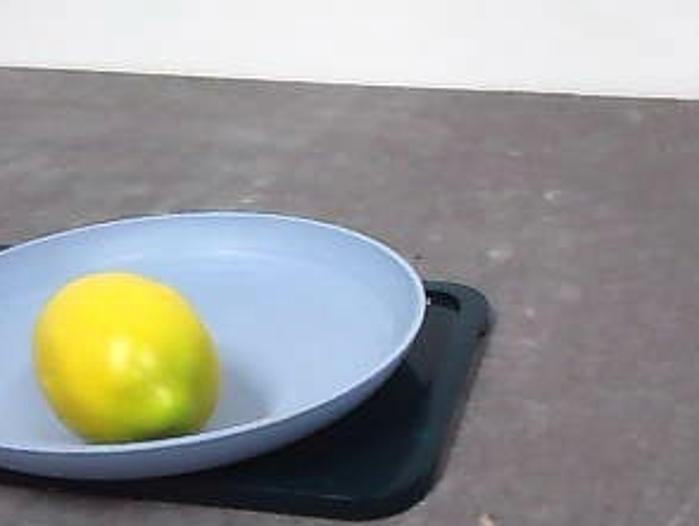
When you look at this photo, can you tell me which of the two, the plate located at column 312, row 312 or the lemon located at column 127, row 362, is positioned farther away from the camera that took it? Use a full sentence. Between the plate located at column 312, row 312 and the lemon located at column 127, row 362, the object deeper in the scene is the plate.
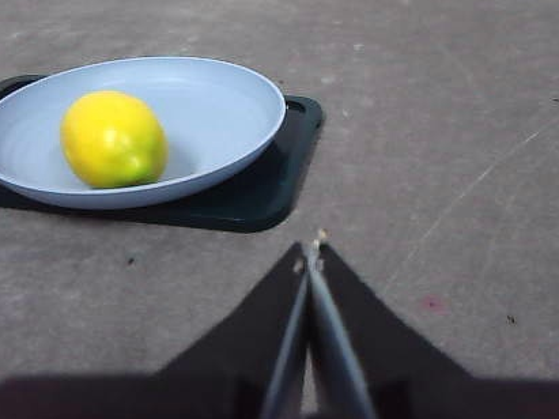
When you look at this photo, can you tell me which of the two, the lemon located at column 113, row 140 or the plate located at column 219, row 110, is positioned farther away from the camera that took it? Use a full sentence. Between the lemon located at column 113, row 140 and the plate located at column 219, row 110, the object deeper in the scene is the plate.
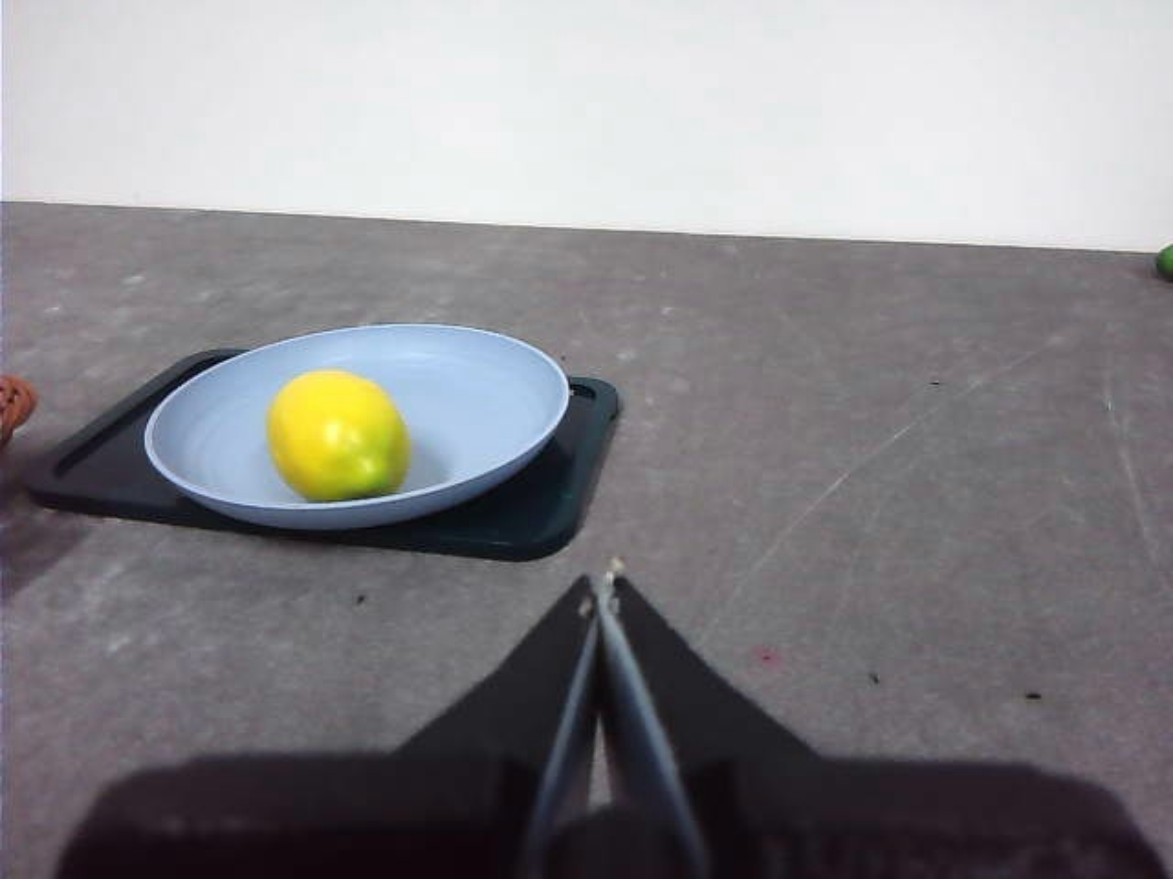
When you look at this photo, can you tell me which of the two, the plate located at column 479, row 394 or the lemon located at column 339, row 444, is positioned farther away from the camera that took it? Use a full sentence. Between the plate located at column 479, row 394 and the lemon located at column 339, row 444, the object deeper in the scene is the plate.
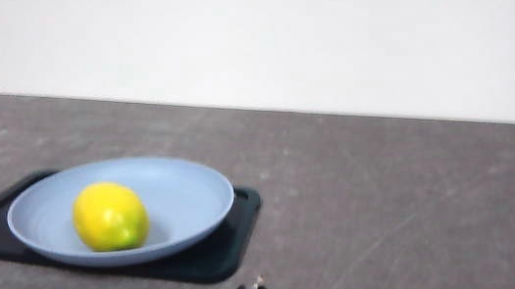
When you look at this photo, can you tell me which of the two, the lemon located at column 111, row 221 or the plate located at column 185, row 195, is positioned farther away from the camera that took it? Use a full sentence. Between the lemon located at column 111, row 221 and the plate located at column 185, row 195, the object deeper in the scene is the plate.
